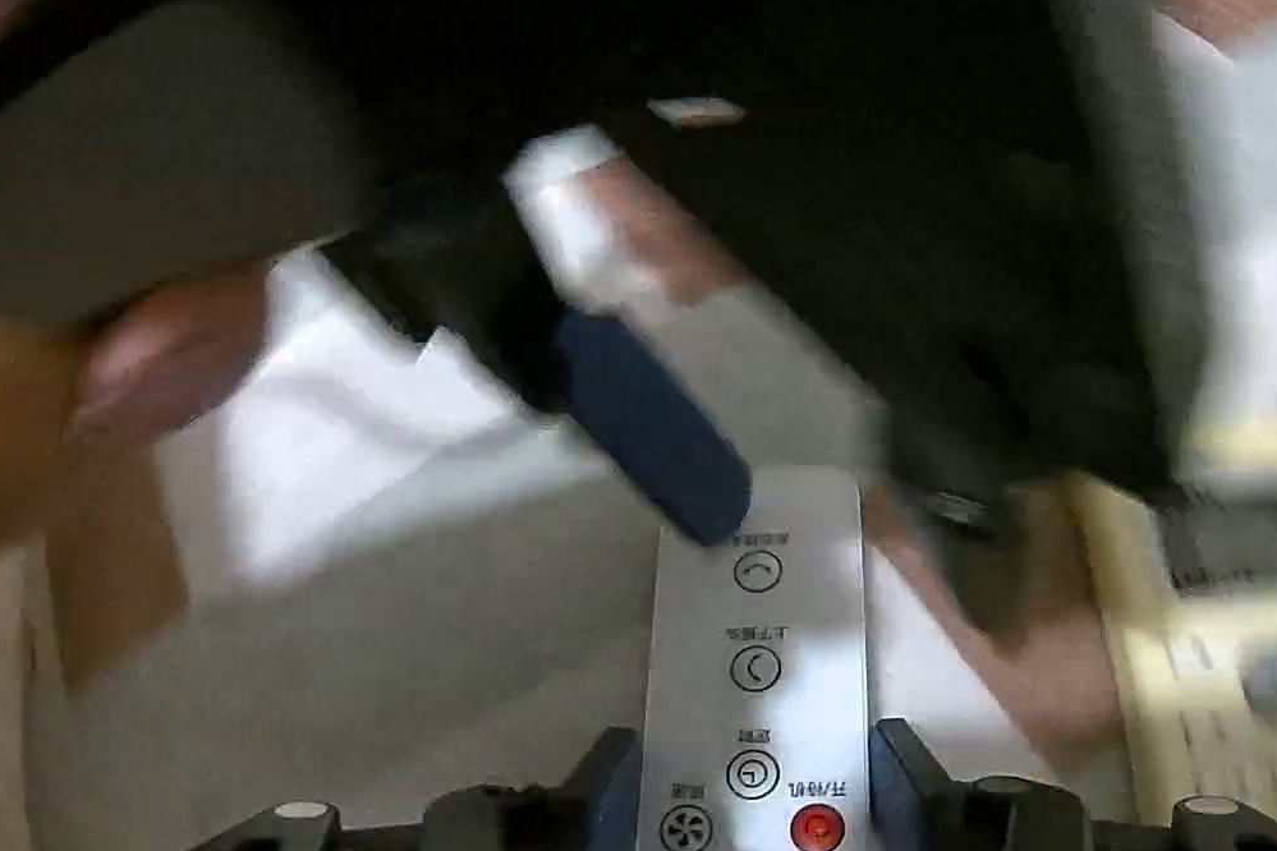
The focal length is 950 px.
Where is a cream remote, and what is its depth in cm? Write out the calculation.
Position in the image: (759, 682)
Opposite edges: (648, 682), (866, 682)
Size in pixels = 866 - 648 = 218 px
Physical size ~ 3.9 cm
Depth = focal length * physical size / size in pixels = 950 * 3.9 / 218 = 17.0 cm
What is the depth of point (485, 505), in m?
0.209
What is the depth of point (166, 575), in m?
0.212
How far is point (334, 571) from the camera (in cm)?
20.6
